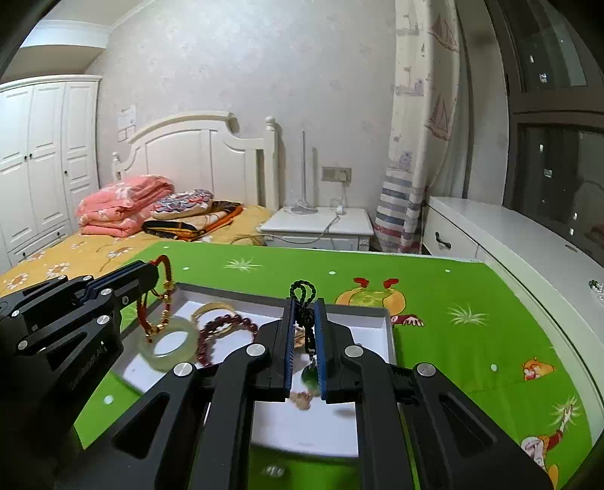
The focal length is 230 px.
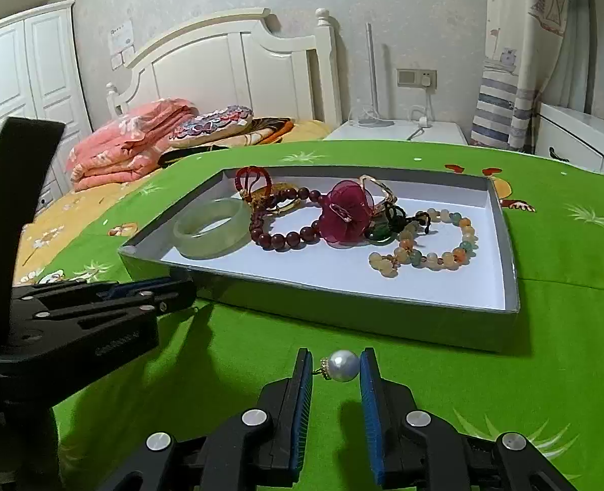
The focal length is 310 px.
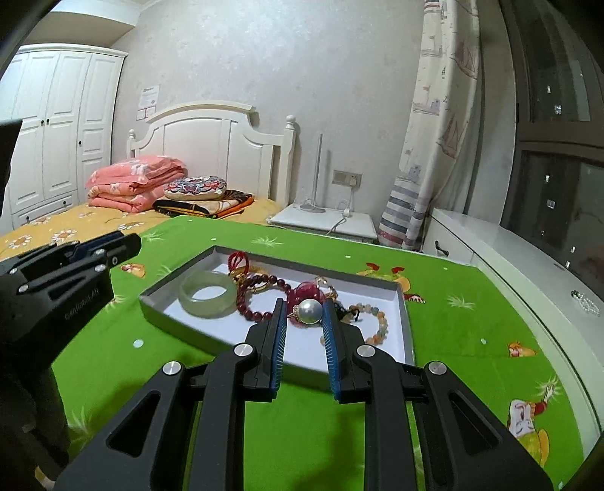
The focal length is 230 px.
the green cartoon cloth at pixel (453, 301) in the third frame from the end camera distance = 295 millimeters
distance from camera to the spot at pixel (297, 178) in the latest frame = 1429 millimeters
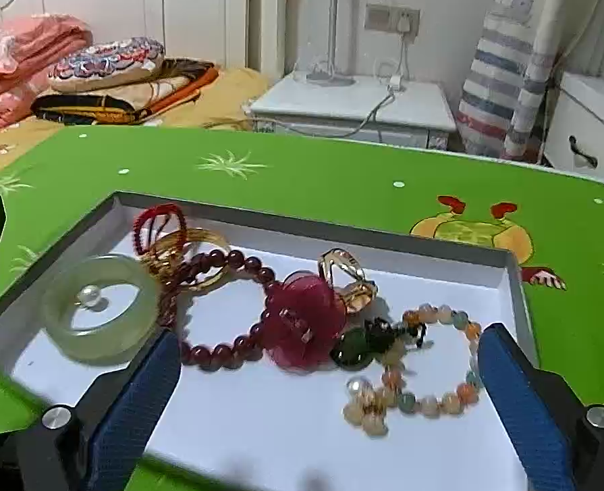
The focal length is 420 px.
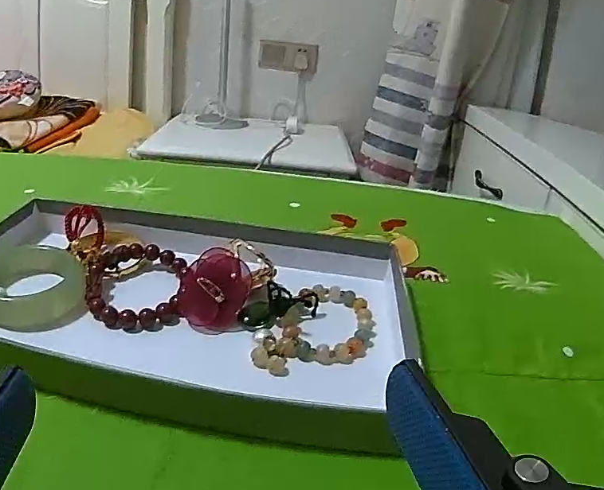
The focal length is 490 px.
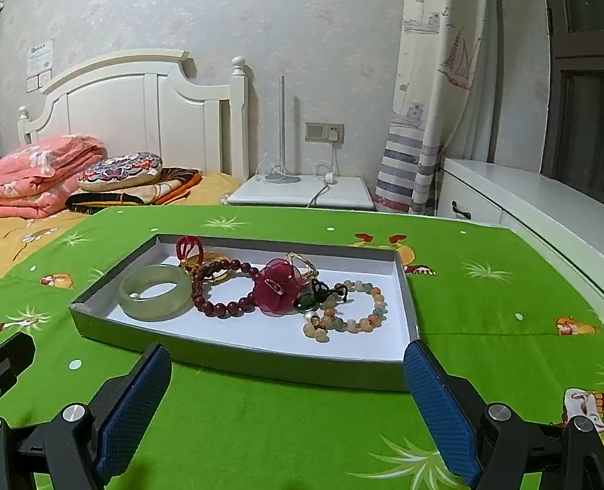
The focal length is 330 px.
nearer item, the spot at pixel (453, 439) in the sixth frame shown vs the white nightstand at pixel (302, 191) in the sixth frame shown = The spot at pixel (453, 439) in the sixth frame shown
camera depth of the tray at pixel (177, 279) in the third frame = 275 millimeters
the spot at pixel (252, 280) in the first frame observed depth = 369 millimeters
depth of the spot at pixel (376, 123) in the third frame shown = 1206 millimeters
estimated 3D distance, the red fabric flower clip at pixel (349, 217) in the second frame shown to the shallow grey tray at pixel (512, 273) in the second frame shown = 122 millimeters
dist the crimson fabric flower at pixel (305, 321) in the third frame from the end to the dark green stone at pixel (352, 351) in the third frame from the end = 30 millimeters
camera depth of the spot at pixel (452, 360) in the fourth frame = 210 millimeters
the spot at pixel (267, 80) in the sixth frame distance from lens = 1324 millimeters
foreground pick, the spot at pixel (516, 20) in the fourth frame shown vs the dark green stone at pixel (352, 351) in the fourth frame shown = The dark green stone at pixel (352, 351) in the fourth frame shown
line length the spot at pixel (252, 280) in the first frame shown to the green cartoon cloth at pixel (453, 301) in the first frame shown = 319 millimeters
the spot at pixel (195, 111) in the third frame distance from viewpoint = 1317 millimeters
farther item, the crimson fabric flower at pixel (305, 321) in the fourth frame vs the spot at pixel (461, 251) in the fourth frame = The spot at pixel (461, 251) in the fourth frame
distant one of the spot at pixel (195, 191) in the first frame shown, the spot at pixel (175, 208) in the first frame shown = The spot at pixel (195, 191) in the first frame shown
